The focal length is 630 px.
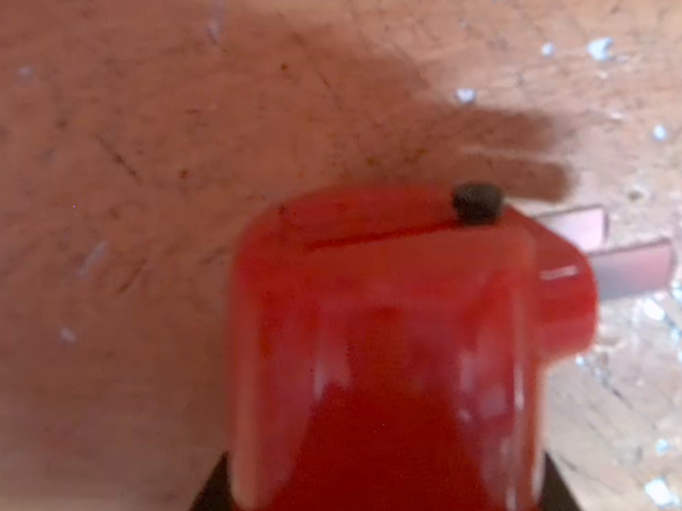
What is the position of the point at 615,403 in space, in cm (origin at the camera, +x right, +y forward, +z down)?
(4.7, 11.0, 2.2)

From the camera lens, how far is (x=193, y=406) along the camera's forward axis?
0.106 meters

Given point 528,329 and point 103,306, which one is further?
point 103,306

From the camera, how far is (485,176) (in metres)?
0.093

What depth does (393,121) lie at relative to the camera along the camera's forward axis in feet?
0.291

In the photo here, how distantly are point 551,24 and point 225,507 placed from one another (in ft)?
0.249

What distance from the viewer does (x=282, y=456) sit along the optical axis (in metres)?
0.071

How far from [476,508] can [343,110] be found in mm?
48

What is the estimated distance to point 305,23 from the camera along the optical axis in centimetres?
8.2

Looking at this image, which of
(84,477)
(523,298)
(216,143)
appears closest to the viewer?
(523,298)

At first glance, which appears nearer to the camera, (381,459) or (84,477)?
(381,459)

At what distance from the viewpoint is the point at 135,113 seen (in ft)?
0.284

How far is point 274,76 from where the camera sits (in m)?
0.085

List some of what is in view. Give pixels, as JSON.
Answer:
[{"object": "hinged plug", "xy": [565, 304]}, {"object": "glossy red plastic flashlight", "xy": [378, 359]}]

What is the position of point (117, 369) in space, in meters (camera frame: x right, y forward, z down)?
(-0.033, 0.103, 0.015)

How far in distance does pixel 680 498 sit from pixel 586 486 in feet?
0.060

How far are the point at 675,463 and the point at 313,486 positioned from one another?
0.253 ft

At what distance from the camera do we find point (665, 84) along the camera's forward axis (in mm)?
88
